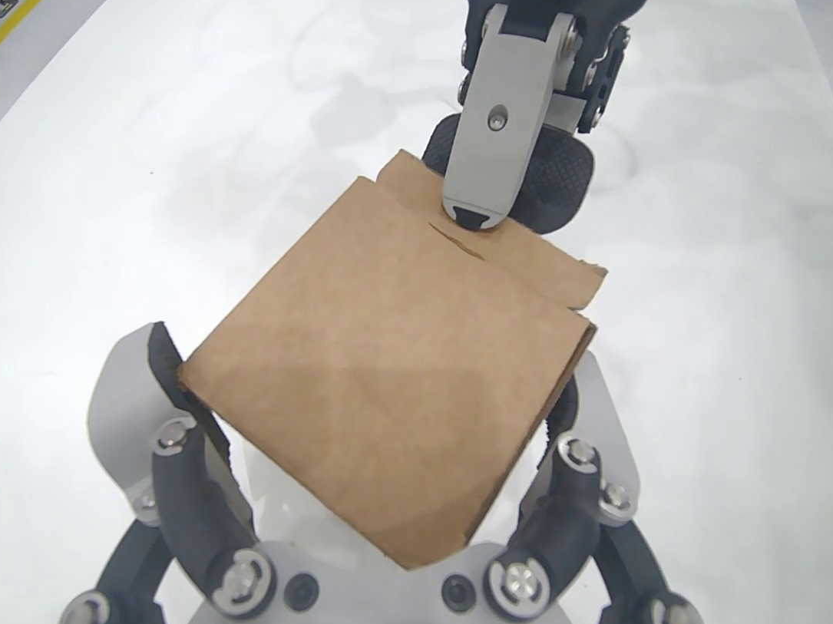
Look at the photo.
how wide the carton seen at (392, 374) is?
Around 85 mm
